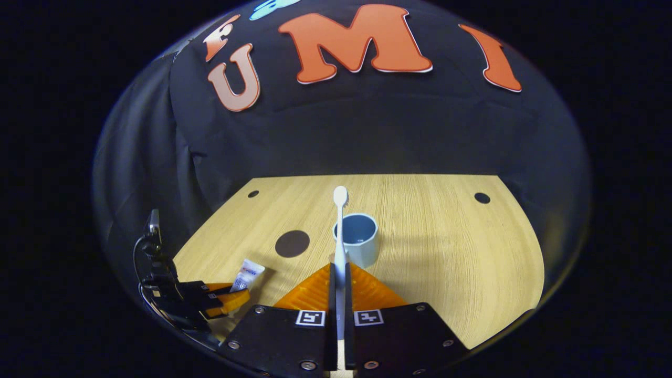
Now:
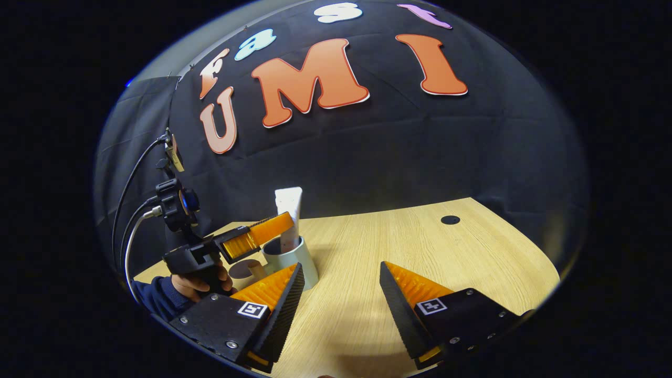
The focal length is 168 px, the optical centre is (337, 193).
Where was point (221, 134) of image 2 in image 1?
[239, 92]
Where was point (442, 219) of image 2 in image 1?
[475, 196]
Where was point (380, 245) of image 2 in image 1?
[425, 216]
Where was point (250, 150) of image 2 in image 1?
[278, 106]
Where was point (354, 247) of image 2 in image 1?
[403, 216]
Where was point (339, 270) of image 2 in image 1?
[396, 241]
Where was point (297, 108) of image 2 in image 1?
[344, 66]
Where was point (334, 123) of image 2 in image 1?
[387, 87]
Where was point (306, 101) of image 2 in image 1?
[356, 60]
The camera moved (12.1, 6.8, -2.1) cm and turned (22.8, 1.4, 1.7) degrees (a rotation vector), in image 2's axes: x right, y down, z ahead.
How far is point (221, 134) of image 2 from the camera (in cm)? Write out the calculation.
In image 1: (239, 92)
Lens distortion: too large to triangulate
Depth by eye ≈ 55.2 cm
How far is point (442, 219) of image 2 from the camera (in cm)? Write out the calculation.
In image 1: (475, 196)
Lens distortion: too large to triangulate
Depth by eye ≈ 37.0 cm
